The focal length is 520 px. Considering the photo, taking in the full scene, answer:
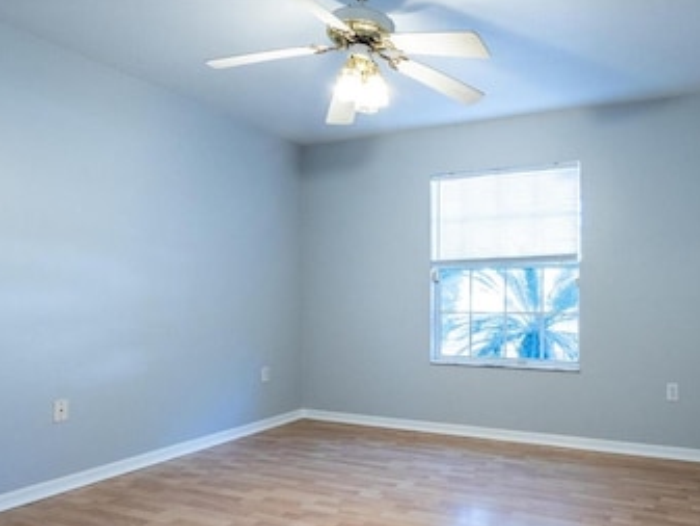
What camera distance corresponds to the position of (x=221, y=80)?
352cm

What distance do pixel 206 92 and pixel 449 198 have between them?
185 centimetres

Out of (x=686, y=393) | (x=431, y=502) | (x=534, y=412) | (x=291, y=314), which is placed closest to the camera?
(x=431, y=502)

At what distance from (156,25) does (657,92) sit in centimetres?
291

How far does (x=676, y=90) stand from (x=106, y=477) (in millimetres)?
4195

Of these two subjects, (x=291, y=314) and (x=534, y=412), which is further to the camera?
(x=291, y=314)

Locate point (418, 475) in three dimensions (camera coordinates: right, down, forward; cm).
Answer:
(42, 126, 294)

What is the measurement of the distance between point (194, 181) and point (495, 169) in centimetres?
215

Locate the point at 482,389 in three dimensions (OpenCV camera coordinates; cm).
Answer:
(103, 97, 374)

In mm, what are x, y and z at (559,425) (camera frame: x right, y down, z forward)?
(1511, 1163, 3387)

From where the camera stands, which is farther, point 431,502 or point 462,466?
point 462,466

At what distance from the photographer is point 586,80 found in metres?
3.03

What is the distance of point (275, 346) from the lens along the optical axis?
14.7 feet

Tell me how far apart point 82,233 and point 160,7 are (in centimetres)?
133

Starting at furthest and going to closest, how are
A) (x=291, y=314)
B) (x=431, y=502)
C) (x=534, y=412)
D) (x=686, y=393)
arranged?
(x=291, y=314) > (x=534, y=412) > (x=686, y=393) > (x=431, y=502)

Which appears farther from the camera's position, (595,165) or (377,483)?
(595,165)

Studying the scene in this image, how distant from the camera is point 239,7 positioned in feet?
8.53

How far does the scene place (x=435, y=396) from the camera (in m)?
3.96

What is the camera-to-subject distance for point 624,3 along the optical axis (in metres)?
2.23

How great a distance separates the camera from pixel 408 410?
4084mm

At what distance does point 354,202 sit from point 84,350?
2249mm

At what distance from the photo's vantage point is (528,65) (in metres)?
2.91

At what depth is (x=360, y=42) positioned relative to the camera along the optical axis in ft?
7.31
